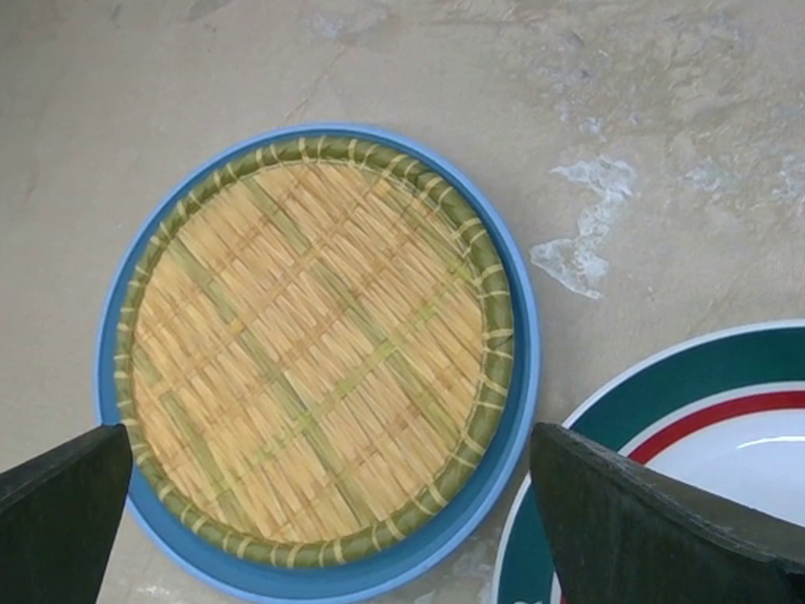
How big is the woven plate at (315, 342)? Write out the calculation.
Actual size ≈ 17.6 cm
Opposite edges: (313, 138), (313, 566)
Apparent size = 566 - 138 = 428 px
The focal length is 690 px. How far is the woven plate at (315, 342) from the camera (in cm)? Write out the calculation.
Distance = focal length · actual size / apparent size = 690 · 17.6 / 428 = 28.4 cm
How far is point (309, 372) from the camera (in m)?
0.29
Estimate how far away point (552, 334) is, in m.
0.28
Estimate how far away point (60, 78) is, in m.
0.41
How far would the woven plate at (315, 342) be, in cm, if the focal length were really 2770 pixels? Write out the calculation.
Distance = focal length · actual size / apparent size = 2770 · 17.6 / 428 = 113.9 cm
